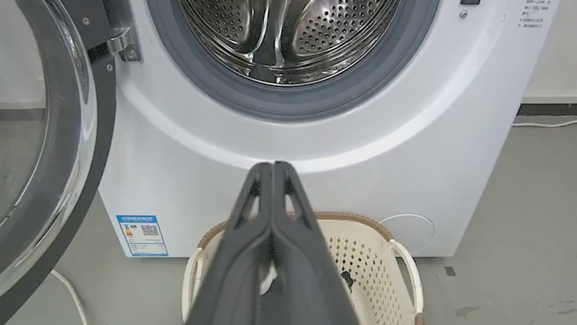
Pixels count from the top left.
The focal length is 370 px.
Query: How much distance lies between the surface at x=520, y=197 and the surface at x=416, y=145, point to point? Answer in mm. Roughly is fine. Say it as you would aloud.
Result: four hundred ninety-one millimetres
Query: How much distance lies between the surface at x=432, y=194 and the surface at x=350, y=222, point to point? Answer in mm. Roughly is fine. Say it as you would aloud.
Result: one hundred thirty-five millimetres
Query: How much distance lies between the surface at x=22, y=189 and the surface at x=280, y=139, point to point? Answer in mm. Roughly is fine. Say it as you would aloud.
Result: three hundred ten millimetres
